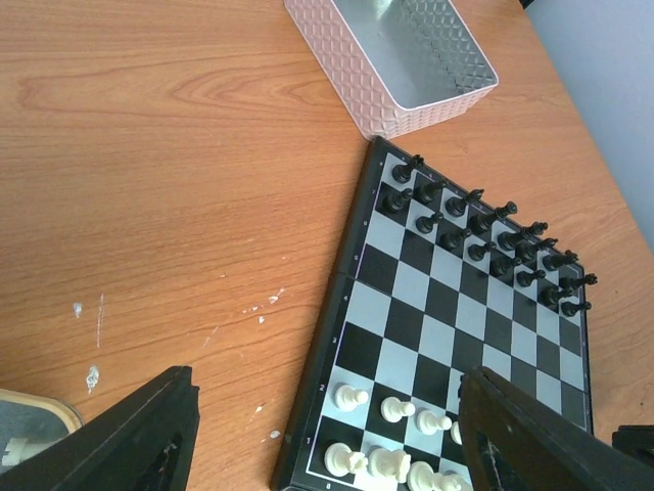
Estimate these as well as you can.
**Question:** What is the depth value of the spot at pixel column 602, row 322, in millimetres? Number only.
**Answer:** 445

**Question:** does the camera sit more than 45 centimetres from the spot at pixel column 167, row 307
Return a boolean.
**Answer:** false

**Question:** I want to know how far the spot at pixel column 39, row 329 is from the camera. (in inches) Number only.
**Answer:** 8

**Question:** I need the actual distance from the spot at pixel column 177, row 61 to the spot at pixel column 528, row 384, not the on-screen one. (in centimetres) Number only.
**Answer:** 39

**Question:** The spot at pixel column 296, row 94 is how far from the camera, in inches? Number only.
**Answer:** 14

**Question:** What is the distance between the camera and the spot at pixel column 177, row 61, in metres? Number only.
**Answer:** 0.31

